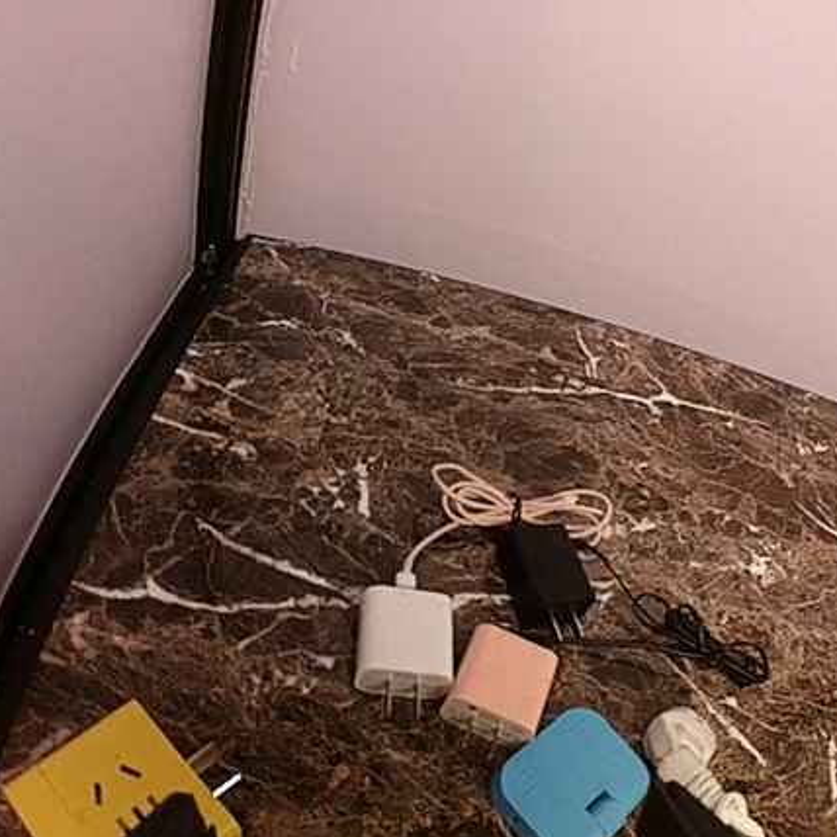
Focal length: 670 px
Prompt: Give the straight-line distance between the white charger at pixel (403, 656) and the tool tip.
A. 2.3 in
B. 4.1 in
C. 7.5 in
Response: C

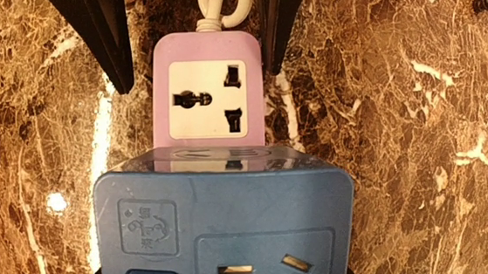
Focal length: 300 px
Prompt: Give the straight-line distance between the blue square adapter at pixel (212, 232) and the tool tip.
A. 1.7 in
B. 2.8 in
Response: A

